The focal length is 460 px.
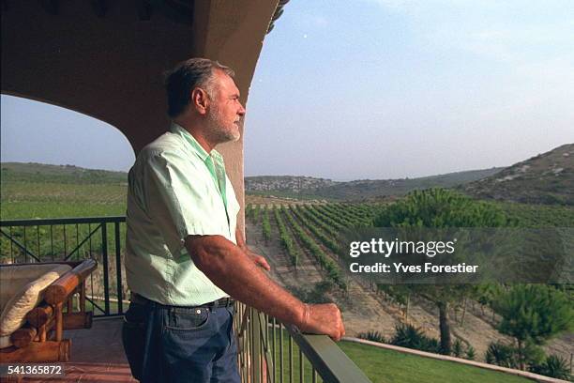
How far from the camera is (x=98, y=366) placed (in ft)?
8.63

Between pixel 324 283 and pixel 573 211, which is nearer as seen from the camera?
pixel 324 283

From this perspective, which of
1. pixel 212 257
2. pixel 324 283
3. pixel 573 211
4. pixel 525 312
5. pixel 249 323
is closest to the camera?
pixel 212 257

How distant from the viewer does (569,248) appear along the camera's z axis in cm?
4638

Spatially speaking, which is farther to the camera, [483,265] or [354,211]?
[354,211]

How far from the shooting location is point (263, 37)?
7.84 feet

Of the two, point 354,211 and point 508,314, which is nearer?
point 508,314

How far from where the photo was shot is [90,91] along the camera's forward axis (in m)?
4.12

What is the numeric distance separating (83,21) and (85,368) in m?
2.89

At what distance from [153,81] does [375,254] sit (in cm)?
4249

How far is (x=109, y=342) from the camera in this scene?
3035mm

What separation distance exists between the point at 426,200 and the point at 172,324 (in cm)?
4076

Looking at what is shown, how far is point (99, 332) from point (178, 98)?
2.72 meters

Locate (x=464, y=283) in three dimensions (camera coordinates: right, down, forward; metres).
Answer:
(14.08, 7.32, 36.69)

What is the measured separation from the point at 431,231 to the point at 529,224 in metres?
12.6

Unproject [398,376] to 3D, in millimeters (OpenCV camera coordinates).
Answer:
(4397, 7329, 18328)

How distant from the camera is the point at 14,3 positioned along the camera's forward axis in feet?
12.6

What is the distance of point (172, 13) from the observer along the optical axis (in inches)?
146

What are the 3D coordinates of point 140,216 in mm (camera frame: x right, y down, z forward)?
(-300, 51, 946)

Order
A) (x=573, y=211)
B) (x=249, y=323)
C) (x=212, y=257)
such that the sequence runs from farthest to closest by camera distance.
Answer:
(x=573, y=211)
(x=249, y=323)
(x=212, y=257)

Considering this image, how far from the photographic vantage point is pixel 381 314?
38594mm

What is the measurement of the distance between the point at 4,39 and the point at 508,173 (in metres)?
66.3

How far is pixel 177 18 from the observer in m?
3.74
